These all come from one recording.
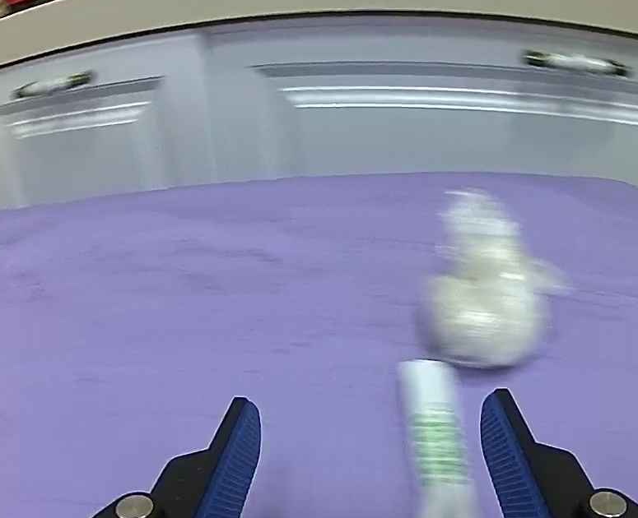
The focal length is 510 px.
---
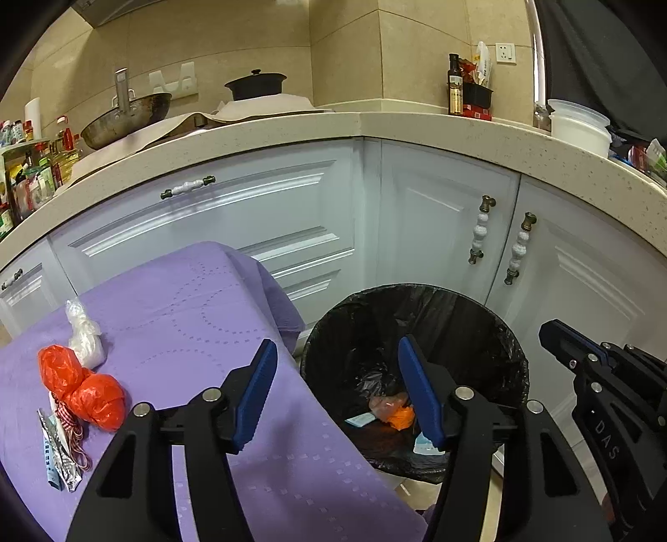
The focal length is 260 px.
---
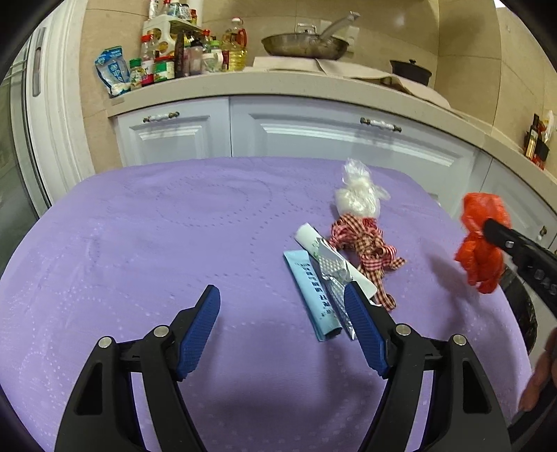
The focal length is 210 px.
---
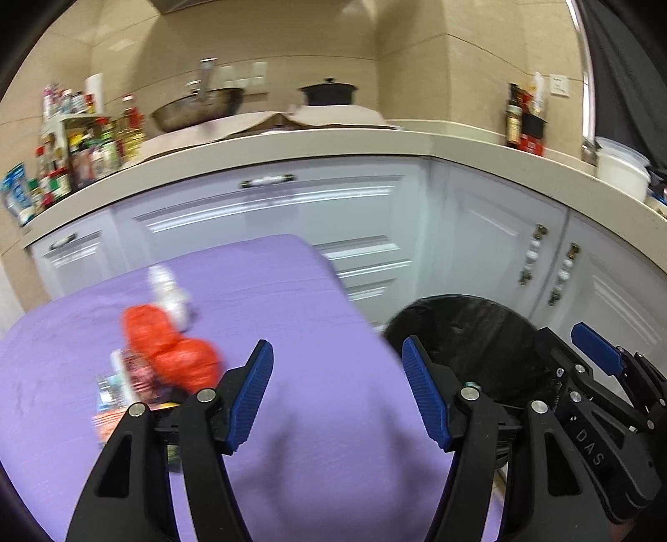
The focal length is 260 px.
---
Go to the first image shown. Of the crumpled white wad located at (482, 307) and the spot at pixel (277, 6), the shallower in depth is the crumpled white wad located at (482, 307).
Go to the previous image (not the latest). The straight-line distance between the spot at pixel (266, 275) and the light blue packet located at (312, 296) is 5 cm.
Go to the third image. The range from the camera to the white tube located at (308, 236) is 20 cm.
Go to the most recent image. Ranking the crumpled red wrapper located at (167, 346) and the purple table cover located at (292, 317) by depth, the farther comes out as the purple table cover.
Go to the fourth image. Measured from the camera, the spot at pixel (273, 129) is 51 cm away.
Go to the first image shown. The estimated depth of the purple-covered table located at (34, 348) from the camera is 25 cm.
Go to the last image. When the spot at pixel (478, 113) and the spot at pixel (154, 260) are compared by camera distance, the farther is the spot at pixel (478, 113).
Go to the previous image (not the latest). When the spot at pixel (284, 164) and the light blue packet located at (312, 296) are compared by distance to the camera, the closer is the light blue packet located at (312, 296).
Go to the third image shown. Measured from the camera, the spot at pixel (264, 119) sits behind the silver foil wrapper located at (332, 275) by 33 cm.
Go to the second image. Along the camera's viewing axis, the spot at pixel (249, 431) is 7 cm out.
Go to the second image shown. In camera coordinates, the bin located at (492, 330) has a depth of 30 cm.
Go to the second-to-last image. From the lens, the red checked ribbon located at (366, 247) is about 17 cm away.
